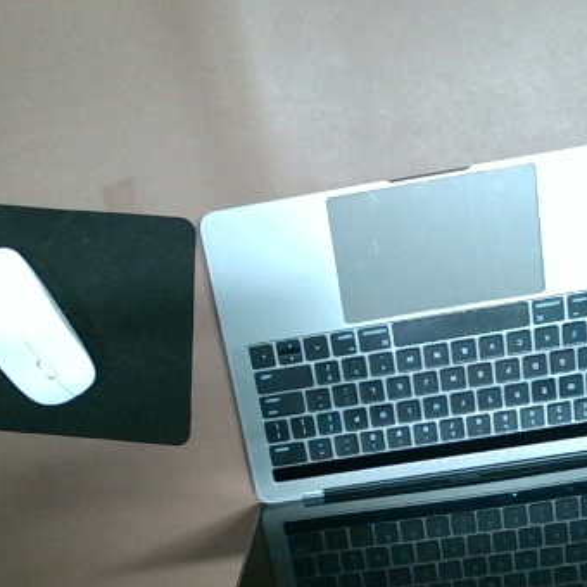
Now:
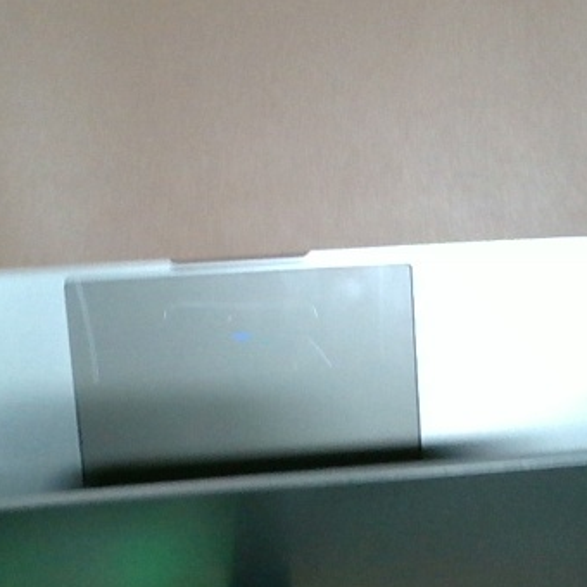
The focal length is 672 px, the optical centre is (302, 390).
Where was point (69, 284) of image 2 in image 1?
[329, 198]
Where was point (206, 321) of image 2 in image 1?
[410, 214]
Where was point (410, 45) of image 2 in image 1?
[530, 18]
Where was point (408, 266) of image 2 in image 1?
[532, 164]
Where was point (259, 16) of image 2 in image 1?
[432, 13]
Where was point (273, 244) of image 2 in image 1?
[447, 161]
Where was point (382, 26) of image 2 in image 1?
[511, 8]
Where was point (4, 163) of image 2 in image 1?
[282, 130]
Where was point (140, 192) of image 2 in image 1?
[364, 138]
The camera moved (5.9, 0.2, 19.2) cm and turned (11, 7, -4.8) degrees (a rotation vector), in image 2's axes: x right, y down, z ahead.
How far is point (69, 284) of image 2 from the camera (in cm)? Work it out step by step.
Match in image 1: (329, 198)
Lens distortion: small
Without the rotation = (329, 198) rotated by (-11, -7, 4.8) degrees = (257, 331)
Parallax in x = 257 - 69 = 188 px
Pixels from centre = 257 - 302 = -45 px
Depth = (focal length * move right - pixels from centre * move ahead) / parallax = (672 * 5.9 - (-45) * 19.2) / 188 = (3964.8 - (-864)) / 188 = 4828.8 / 188 = 25.7 cm
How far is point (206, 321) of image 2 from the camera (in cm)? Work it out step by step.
Match in image 1: (410, 214)
Lens distortion: small
Without the rotation = (410, 214) rotated by (-11, -7, 4.8) degrees = (333, 354)
Parallax in x = 333 - 206 = 127 px
Pixels from centre = 333 - 302 = 31 px
Depth = (focal length * move right - pixels from centre * move ahead) / parallax = (672 * 5.9 - 31 * 19.2) / 127 = (3964.8 - 595.2) / 127 = 3369.6 / 127 = 26.5 cm
